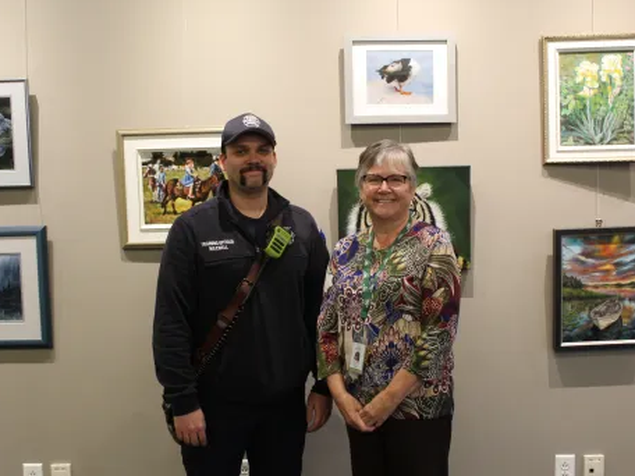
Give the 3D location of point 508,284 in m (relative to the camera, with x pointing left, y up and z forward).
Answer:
(-0.69, -0.17, 1.85)

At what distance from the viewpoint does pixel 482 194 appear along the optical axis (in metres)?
1.83

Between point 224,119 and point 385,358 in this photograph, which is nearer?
point 385,358

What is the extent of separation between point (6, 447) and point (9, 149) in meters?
1.11

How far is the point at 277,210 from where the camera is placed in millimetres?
1474

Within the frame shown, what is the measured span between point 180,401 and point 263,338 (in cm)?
28

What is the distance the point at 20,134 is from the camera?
176 cm

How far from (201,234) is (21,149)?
2.87 feet

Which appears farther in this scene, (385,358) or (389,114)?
(389,114)

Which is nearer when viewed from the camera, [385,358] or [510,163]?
[385,358]

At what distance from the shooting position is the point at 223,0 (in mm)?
1771

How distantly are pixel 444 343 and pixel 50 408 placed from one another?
1.49 metres

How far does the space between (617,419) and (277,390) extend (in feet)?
4.36

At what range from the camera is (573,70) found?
180 cm

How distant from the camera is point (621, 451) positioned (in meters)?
1.91

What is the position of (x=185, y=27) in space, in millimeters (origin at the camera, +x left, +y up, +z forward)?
(470, 753, 1773)

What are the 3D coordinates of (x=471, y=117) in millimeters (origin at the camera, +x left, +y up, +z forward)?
(-548, 430, 1814)

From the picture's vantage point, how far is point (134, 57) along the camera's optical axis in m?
1.77

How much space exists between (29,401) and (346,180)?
1.43m

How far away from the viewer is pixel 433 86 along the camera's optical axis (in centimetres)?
179

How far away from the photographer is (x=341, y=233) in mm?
1805
